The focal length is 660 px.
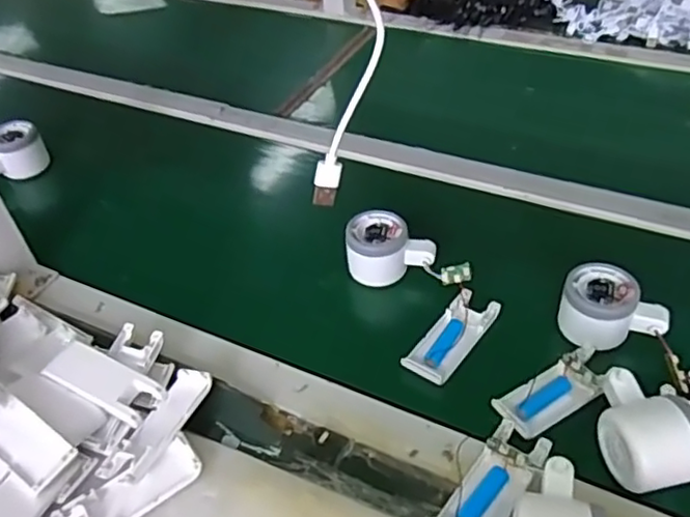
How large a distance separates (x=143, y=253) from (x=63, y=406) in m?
0.266

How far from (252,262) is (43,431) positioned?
360mm

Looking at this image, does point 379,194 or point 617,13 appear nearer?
point 379,194

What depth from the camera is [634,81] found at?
88.0 centimetres

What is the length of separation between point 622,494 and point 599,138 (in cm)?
50.7

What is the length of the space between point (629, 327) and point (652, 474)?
0.143 metres

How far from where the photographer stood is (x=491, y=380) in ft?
1.788

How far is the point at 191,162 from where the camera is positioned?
787 mm

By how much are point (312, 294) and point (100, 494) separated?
0.391 m

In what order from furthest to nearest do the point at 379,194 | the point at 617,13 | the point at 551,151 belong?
the point at 617,13 > the point at 551,151 > the point at 379,194

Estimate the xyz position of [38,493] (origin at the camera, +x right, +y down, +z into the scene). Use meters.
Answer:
(-0.213, 0.164, 0.455)

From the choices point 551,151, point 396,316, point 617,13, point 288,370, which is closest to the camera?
point 288,370

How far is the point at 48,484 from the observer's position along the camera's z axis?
1.509 ft

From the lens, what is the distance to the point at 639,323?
0.546 meters

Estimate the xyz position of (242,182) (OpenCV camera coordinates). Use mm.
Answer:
(-125, -92, 799)

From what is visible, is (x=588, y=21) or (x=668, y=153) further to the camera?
(x=588, y=21)

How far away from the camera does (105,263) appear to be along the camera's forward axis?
737 millimetres

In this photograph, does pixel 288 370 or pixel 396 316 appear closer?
pixel 288 370

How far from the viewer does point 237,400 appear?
0.527 metres

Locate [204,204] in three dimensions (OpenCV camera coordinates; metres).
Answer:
(-0.169, -0.065, 0.790)

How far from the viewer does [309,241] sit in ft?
2.702

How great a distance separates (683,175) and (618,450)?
484 millimetres

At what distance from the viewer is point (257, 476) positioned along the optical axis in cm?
47.9
